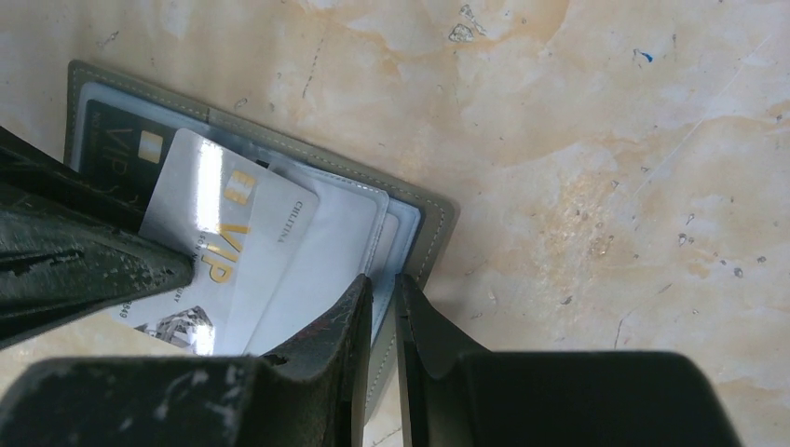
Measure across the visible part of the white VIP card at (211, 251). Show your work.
Actual span ≈ 5.6 cm
Endpoints: (143, 221), (278, 282)
Apparent span = √((278 - 143)² + (282 - 221)²) = 148 px
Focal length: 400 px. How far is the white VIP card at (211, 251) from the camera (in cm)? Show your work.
Depth = focal length × actual span / apparent span = 400 × 5.6 / 148 = 15.1 cm
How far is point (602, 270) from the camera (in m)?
0.142
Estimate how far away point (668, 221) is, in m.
0.134
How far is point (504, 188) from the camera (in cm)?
14.2
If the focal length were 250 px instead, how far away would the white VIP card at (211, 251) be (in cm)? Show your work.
Depth = focal length × actual span / apparent span = 250 × 5.6 / 148 = 9.5 cm
